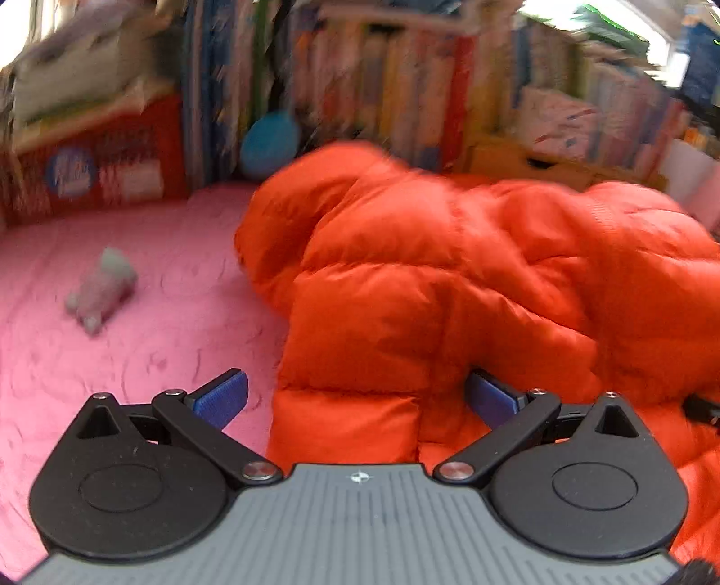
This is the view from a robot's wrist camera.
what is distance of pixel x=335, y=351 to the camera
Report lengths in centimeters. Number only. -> 13
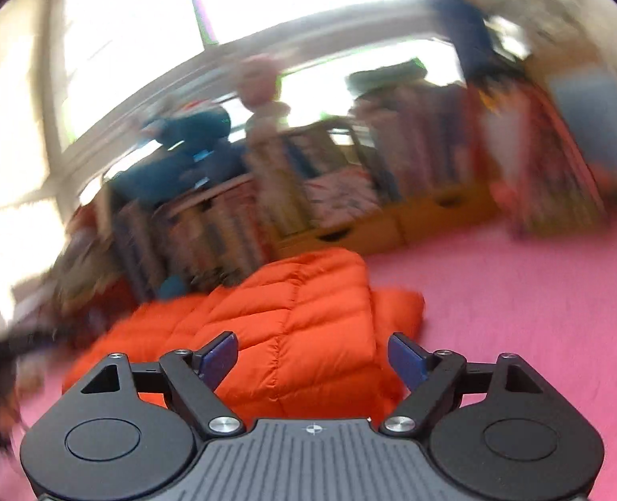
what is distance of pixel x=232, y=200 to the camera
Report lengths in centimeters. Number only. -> 60
